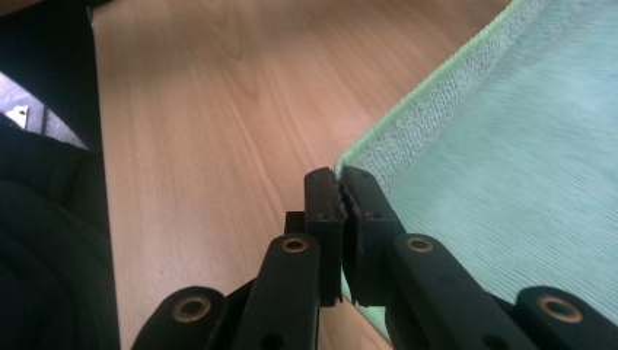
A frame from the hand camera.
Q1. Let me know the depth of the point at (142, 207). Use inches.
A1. 6.7 inches or so.

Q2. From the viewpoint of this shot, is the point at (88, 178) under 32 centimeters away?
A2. yes

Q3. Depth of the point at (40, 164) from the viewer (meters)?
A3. 0.233 meters, roughly.

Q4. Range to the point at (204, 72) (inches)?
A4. About 8.5 inches.

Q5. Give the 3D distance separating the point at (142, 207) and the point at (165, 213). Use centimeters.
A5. Around 1.5 centimeters, point to point.

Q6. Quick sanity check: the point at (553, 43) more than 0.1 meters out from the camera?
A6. yes

